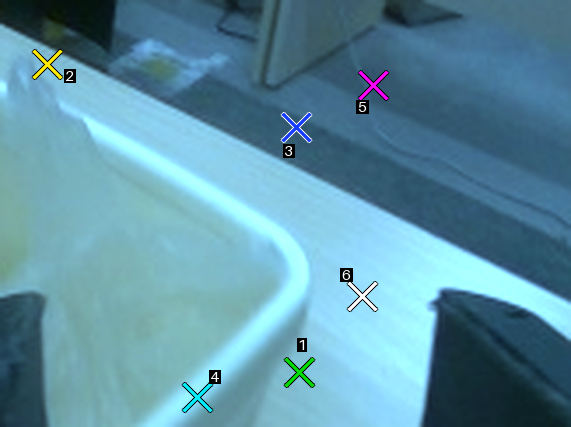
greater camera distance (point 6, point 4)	point 6
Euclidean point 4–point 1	212 millimeters
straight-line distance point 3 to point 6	1395 millimeters
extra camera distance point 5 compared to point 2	1444 millimeters
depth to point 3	1815 millimeters
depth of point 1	387 millimeters
